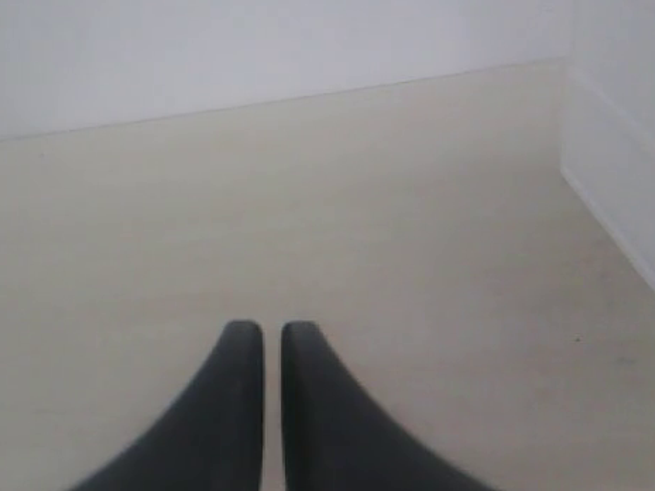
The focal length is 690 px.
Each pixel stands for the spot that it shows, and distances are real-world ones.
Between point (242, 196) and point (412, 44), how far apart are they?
215 mm

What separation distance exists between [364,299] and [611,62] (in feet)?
0.583

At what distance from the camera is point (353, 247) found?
417 millimetres

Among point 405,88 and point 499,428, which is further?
point 405,88

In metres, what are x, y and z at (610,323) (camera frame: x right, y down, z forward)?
(0.135, 0.037, 0.350)

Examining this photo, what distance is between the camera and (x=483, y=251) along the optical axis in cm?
40.2

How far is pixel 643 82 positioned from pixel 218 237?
250 millimetres

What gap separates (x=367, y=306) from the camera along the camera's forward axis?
14.72 inches

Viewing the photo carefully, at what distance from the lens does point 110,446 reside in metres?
0.314

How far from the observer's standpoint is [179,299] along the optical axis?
0.392m

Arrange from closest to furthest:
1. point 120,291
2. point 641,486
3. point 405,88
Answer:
1. point 641,486
2. point 120,291
3. point 405,88

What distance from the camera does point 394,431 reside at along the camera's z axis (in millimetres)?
80

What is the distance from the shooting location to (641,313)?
13.94 inches

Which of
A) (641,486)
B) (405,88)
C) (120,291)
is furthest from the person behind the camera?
(405,88)

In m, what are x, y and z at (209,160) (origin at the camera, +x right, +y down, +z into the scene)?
(-0.090, -0.065, 0.523)

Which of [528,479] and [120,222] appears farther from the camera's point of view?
[120,222]

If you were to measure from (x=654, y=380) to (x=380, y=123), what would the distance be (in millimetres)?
289

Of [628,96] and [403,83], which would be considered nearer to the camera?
[628,96]

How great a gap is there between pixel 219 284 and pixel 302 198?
0.098 m

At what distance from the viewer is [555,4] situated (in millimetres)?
580

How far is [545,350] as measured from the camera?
0.340 meters

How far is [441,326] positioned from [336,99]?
0.945ft

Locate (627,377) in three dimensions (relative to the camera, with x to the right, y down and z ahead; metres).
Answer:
(0.132, 0.058, 0.324)
